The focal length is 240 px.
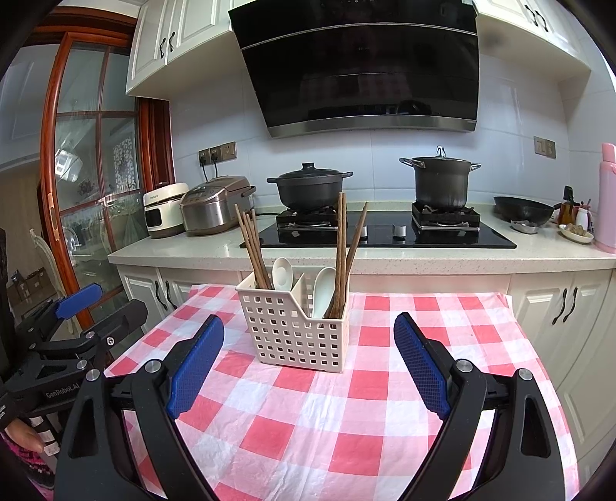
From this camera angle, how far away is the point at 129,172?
43.27 inches

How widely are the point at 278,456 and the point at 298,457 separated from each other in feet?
0.080

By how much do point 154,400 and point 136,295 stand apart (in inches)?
44.71

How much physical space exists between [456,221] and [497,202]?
0.388m

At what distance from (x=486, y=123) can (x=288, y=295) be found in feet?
3.825

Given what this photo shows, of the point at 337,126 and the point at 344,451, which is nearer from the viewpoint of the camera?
the point at 344,451

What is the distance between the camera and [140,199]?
4.258 feet

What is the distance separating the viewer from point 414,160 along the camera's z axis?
65.6cm

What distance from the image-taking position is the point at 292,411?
0.890 ft

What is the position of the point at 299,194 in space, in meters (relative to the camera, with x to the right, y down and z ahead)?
(-0.032, -0.195, 0.745)

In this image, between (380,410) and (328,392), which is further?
(328,392)

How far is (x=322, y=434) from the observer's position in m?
0.234

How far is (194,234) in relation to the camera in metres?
0.913

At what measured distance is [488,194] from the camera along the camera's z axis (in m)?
0.867

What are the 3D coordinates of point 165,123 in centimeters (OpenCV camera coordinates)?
(-90.0, -82.3, 112.2)

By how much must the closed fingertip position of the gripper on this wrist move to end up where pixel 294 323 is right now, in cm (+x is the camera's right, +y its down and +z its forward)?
(-2.1, 5.7, 18.8)

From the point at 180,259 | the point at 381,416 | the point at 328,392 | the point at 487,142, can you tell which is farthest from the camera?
the point at 487,142

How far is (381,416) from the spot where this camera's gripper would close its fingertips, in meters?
0.228

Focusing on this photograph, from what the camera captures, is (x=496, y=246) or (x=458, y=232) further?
(x=458, y=232)

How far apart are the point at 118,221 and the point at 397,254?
1571 millimetres

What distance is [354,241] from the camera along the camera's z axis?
1.113ft

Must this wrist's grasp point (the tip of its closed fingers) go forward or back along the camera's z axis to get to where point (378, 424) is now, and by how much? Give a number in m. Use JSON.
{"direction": "forward", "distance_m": 0.107}

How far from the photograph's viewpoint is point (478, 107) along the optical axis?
0.731 meters

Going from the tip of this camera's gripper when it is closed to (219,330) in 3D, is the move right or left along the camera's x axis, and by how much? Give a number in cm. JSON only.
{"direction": "left", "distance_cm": 4.8}

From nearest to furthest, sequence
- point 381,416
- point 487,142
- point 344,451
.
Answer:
point 344,451 < point 381,416 < point 487,142

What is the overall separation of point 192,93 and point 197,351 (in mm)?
1531

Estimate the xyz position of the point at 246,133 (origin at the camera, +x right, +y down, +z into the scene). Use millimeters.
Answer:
(-319, -618, 1075)
